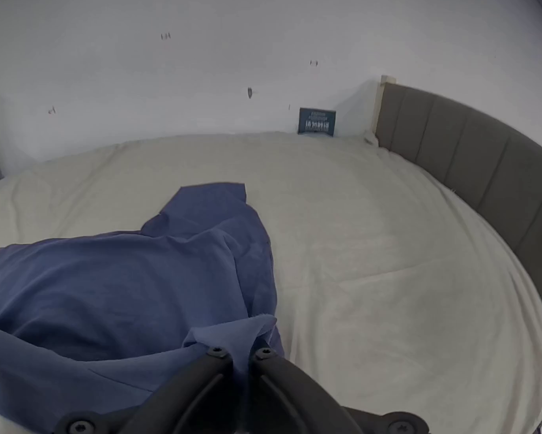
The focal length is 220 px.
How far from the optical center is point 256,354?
0.283ft

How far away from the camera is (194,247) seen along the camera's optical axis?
0.31m

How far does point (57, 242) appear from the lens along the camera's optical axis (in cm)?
28.2

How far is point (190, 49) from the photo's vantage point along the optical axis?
722mm

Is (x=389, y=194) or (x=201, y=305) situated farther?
(x=389, y=194)

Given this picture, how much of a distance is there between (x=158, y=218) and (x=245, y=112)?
741 mm

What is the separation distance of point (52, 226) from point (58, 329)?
291 millimetres

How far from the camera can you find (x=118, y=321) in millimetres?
209

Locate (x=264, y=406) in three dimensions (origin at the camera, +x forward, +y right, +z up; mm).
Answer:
(64, 0, -70)

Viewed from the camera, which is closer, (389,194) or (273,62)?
(389,194)

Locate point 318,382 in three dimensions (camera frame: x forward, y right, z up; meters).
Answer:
(0.189, 0.056, -0.170)

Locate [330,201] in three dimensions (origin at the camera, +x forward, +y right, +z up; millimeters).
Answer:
(463, 125, 33)

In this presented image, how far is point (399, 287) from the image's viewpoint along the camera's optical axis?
11.55 inches

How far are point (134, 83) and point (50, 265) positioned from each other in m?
0.85

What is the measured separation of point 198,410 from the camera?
0.05 meters

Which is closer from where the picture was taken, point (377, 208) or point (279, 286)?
point (279, 286)

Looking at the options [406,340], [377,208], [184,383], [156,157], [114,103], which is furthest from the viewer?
[114,103]

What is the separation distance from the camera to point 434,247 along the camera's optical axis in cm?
36.6

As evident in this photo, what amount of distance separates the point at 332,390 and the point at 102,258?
0.37 m

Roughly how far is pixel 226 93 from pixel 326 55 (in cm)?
47.5

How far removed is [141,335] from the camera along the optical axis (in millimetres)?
204

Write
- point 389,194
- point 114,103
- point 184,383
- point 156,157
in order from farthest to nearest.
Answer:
point 114,103 > point 156,157 > point 389,194 > point 184,383

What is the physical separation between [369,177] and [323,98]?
0.55 meters
